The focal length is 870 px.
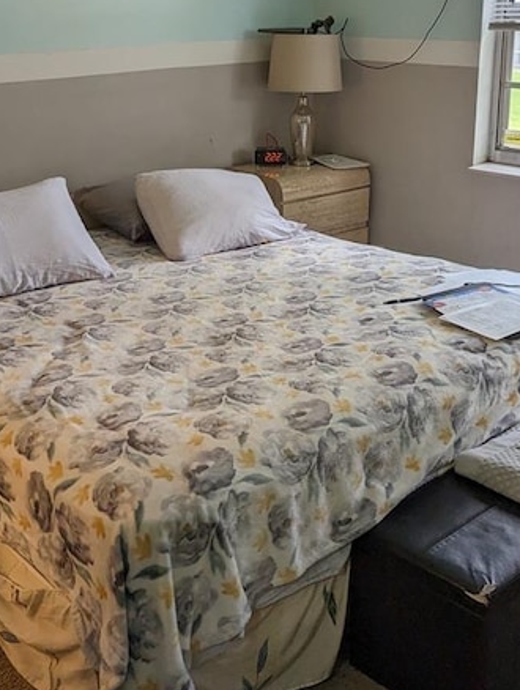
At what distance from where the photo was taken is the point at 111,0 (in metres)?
3.54

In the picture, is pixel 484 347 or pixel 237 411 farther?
pixel 484 347

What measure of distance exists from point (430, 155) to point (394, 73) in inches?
16.9

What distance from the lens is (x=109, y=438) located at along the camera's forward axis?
1891 millimetres

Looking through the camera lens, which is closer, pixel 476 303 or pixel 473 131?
pixel 476 303

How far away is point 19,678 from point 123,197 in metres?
1.92

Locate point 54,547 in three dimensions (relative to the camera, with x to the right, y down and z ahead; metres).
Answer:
(-0.42, 0.41, 1.80)

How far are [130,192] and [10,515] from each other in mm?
1826

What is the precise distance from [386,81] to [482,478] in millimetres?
2497

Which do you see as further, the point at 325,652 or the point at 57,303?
the point at 57,303

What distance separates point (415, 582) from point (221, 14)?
2.91 m

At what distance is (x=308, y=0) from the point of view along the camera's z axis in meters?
4.25

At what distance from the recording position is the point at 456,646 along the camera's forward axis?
1.85 metres

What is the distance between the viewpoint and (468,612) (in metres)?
1.79

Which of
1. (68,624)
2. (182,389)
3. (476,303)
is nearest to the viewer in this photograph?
(68,624)

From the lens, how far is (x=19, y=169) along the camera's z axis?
3.49m

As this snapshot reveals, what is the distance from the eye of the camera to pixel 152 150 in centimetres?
385

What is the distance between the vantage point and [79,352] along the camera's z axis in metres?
2.37

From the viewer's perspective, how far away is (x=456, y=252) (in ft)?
13.1

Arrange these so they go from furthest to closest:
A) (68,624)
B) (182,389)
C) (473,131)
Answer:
1. (473,131)
2. (182,389)
3. (68,624)

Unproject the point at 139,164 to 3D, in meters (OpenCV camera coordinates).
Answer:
(-0.54, -0.80, 3.83)

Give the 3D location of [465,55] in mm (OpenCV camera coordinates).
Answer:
(894, -1258, 3700)

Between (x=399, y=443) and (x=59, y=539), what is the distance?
2.59 ft
